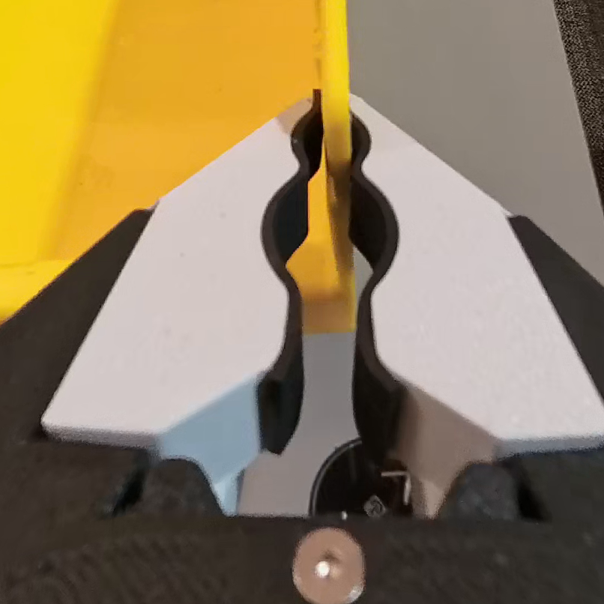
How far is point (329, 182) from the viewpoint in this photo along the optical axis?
0.416 feet

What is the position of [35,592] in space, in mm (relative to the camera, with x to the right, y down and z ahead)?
(-21, 21, 57)

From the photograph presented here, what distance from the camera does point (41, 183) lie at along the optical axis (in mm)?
233

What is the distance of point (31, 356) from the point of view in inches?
3.05

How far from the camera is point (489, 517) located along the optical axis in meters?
0.06

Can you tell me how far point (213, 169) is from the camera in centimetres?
10.3

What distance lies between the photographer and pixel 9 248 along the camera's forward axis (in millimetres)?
224

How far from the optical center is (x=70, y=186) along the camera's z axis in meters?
0.23

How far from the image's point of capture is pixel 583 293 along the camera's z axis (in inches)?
3.19

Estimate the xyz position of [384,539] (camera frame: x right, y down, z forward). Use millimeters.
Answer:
(7, 19, 58)

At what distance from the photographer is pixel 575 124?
0.21 meters
